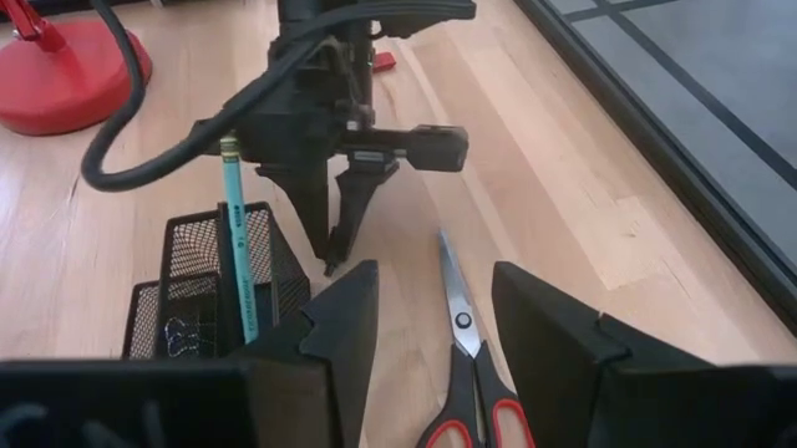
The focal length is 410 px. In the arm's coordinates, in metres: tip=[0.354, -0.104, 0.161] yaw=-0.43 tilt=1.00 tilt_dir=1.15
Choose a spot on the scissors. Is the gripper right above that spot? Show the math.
Scissors: pixel (461, 336)
Going straight down, the gripper lands at: (418, 420)
Error right in the image ~ 0.029 m
Error up in the image ~ 0.050 m
Image right, in the arm's axes = (cos(yaw), sin(yaw)) = (cos(-0.43), sin(-0.43)) = (0.909, -0.417)
Image up, in the arm's axes = (-sin(yaw), cos(yaw)) = (0.417, 0.909)
Move = error right * image right + error up * image up = 0.029 * (0.909, -0.417) + 0.050 * (0.417, 0.909) = (0.047, 0.033) m
New position = tip + move = (0.354, -0.104) + (0.047, 0.033) = (0.401, -0.071) m
Distance to move = sqrt(0.047**2 + 0.033**2) = 0.057 m
Lined up (within 0.02 m)? 0.057 >= 0.02, so no
